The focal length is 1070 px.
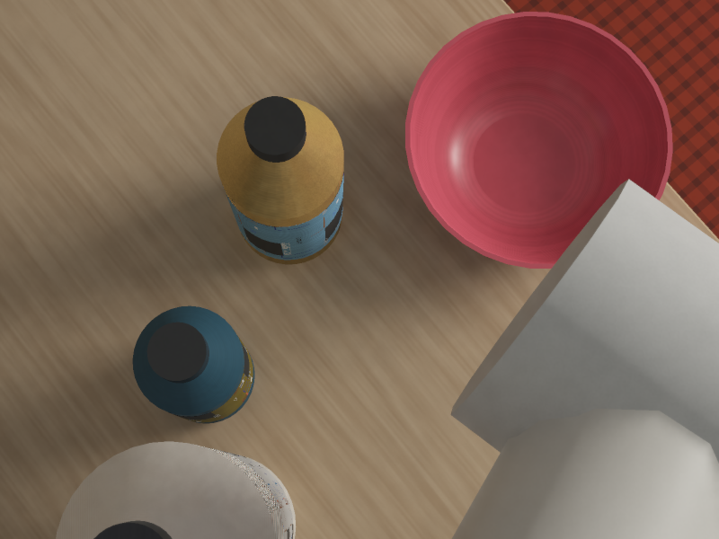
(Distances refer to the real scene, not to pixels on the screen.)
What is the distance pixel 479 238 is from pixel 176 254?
0.194 metres

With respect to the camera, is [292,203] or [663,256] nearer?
[663,256]

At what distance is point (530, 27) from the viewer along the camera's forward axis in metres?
0.671

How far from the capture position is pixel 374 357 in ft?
2.219

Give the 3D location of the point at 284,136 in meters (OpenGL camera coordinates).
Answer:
(-0.037, 0.065, -0.520)

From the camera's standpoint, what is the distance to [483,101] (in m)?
0.701

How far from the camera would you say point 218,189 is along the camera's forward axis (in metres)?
0.695

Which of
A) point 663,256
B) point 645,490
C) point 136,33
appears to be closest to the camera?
point 645,490

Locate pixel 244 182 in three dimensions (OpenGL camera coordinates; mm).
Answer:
(-60, 45, -555)

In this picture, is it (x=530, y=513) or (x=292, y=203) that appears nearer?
(x=530, y=513)

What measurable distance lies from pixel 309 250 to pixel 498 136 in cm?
15.0

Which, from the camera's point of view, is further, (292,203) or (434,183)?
(434,183)

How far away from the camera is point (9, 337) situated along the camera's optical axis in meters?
0.674

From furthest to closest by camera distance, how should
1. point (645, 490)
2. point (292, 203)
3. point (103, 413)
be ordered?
point (103, 413) > point (292, 203) > point (645, 490)

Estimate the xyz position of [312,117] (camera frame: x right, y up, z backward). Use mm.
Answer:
(-25, 80, -561)

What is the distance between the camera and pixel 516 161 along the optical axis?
2.294ft

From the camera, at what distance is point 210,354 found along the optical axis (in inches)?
22.02

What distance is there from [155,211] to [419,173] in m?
0.174

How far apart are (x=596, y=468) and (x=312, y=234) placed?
0.352 meters

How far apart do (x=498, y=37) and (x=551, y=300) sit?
406 millimetres

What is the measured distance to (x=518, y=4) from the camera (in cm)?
152.1

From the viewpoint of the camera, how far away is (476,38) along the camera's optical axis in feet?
2.187

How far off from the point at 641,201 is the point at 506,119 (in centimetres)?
38.9
